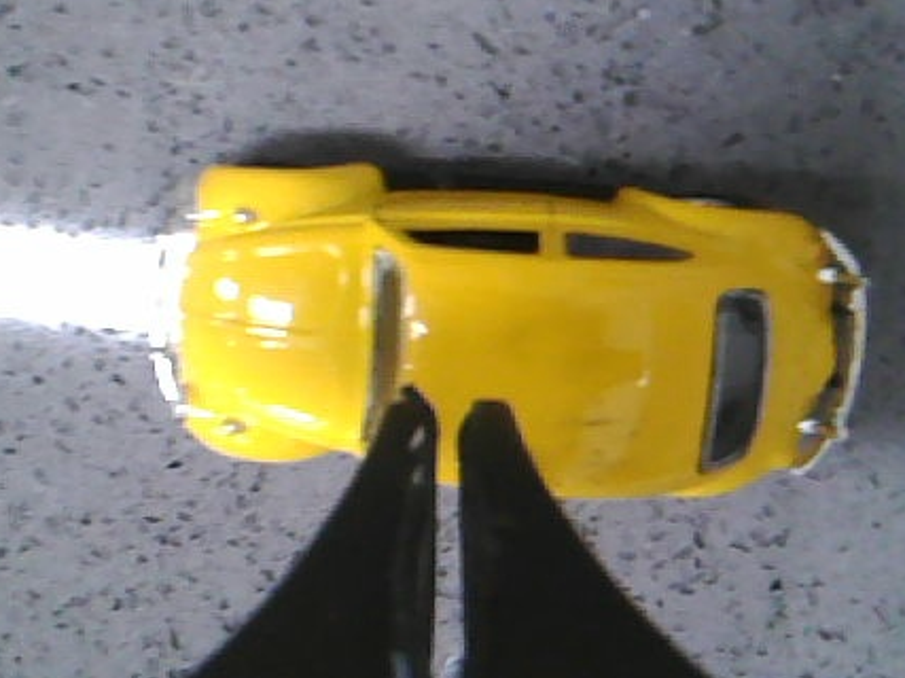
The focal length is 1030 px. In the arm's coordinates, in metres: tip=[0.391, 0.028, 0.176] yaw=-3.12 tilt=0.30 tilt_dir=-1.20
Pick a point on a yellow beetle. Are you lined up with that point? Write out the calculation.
Yellow beetle: at (668, 344)
Going straight down, the gripper lands at: (461, 409)
Offset right in the image ≈ 0.029 m
Offset up in the image ≈ 0.008 m
Image right, in the arm's axes = (cos(yaw), sin(yaw)) = (cos(-3.12), sin(-3.12)) = (-1.000, -0.022)
Image up, in the arm's axes = (-sin(yaw), cos(yaw)) = (0.022, -1.000)
Move = offset right × image right + offset up × image up = 0.029 × (-1.000, -0.022) + 0.008 × (0.022, -1.000) = (-0.029, -0.009) m
New position = tip + move = (0.391, 0.028) + (-0.029, -0.009) = (0.362, 0.019) m
Length of the move = √((-0.029)² + (-0.009)²) = 0.030 m
Lined up (within 0.02 m)? 0.030 ≥ 0.02, so no
